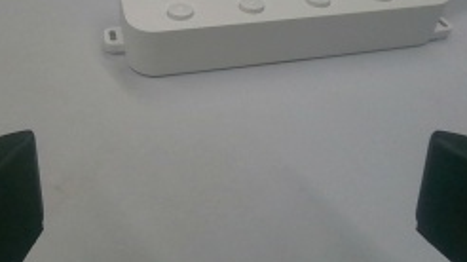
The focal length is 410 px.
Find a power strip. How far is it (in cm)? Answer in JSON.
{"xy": [219, 18], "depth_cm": 22.6}
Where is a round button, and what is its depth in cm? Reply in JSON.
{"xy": [181, 10], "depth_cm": 22.8}
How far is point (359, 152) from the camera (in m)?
0.206
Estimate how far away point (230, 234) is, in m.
0.173
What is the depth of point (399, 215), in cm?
18.2
